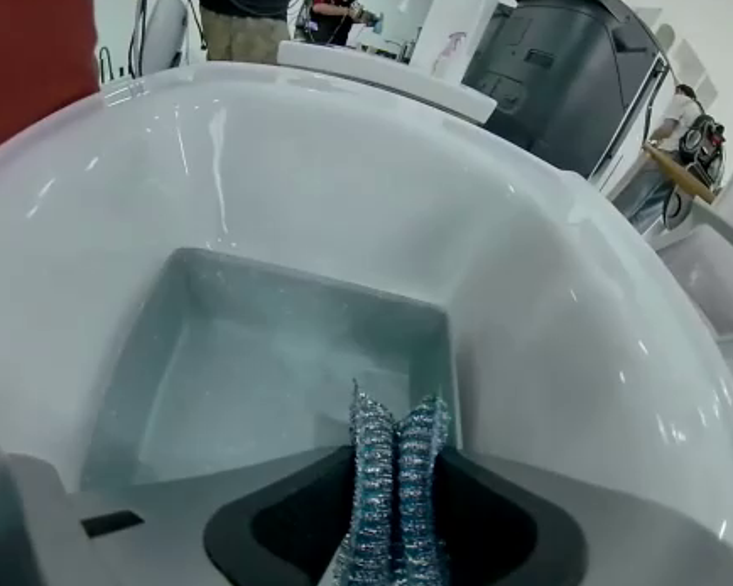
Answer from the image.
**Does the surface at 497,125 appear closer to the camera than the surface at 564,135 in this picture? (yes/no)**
No

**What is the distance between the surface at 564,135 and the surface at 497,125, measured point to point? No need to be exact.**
237 millimeters

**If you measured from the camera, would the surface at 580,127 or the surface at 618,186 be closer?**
The surface at 580,127

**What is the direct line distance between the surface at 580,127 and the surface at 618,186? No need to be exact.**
337 millimeters

